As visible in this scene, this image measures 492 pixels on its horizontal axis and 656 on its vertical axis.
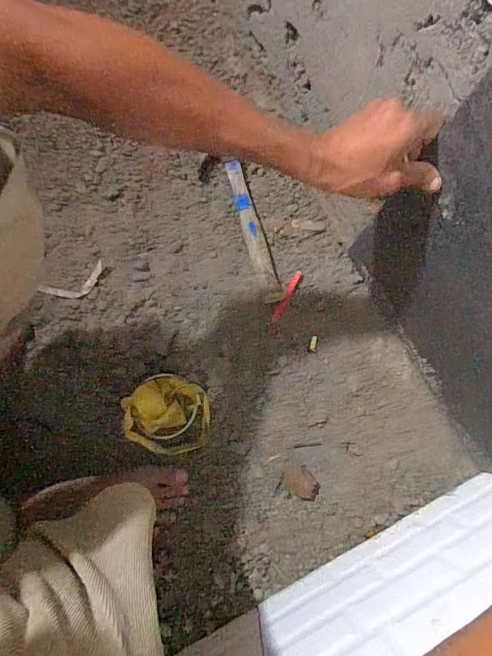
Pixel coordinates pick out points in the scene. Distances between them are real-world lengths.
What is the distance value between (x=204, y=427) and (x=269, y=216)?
0.390m

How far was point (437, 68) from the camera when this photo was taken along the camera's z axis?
1.277 feet

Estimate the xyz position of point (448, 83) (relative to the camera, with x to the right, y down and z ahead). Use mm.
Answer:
(191, -231, 384)

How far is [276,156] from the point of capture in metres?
0.386

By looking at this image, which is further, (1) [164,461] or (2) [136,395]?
(1) [164,461]

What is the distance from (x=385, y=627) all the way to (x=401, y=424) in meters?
0.299

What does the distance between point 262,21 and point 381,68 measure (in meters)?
0.316

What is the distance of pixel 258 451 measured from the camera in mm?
642

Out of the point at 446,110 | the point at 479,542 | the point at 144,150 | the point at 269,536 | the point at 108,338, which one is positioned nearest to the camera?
the point at 446,110

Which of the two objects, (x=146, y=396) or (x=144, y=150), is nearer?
(x=146, y=396)

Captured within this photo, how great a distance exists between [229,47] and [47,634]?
929 mm

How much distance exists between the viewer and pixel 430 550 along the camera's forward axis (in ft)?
1.632

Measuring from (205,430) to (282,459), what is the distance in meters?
0.128

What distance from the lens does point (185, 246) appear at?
73.1 centimetres

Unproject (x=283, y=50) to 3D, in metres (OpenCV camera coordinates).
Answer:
(0.060, -0.443, 0.650)

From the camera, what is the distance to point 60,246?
720 millimetres

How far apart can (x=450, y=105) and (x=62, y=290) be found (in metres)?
0.614

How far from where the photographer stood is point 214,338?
673 mm

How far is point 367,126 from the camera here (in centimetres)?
38.7

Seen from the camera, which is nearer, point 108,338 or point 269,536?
point 269,536

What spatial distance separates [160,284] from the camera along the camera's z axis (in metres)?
0.703

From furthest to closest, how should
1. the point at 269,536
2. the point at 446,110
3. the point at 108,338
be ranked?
the point at 108,338
the point at 269,536
the point at 446,110

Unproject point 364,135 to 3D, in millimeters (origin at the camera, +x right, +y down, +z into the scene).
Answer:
(112, -183, 387)
